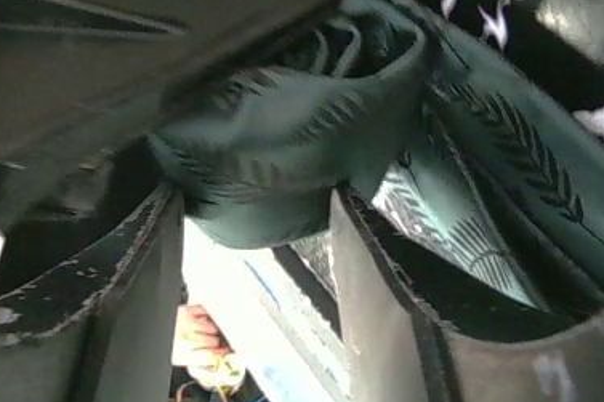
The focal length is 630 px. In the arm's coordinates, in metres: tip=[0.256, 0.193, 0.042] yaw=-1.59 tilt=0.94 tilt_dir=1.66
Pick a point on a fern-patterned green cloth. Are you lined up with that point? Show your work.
Fern-patterned green cloth: pixel (394, 104)
Going straight down, the gripper lands at: (256, 197)
Offset right in the picture ≈ 0.012 m
Offset up in the picture ≈ 0.030 m
Picture right, in the arm's axes = (cos(yaw), sin(yaw)) = (cos(-1.59), sin(-1.59)) = (-0.019, -1.000)
Picture up, in the arm's axes = (-sin(yaw), cos(yaw)) = (1.000, -0.019)
Move = offset right * picture right + offset up * picture up = 0.012 * (-0.019, -1.000) + 0.030 * (1.000, -0.019) = (0.030, -0.013) m
Goal = tip + move = (0.256, 0.193) + (0.030, -0.013) = (0.286, 0.180) m
Distance to move = sqrt(0.030^2 + (-0.013)^2) = 0.033 m
Lined up (within 0.02 m)? 0.033 >= 0.02, so no
